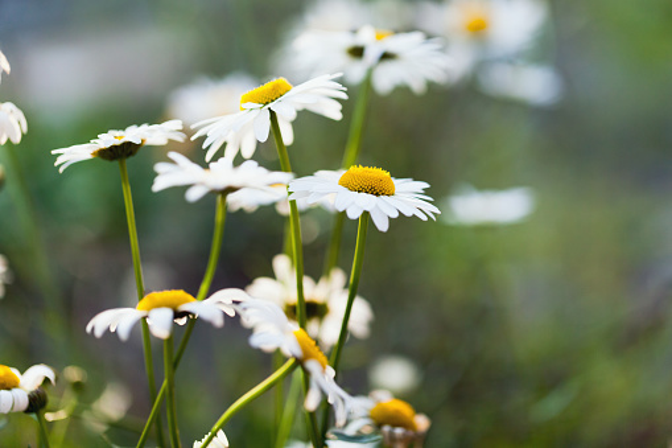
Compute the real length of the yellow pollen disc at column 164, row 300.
14mm

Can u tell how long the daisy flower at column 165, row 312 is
40mm

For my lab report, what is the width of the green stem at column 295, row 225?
2mm

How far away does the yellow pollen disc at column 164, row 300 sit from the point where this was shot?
241mm

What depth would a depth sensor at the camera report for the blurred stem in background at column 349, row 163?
320mm

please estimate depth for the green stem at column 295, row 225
264mm

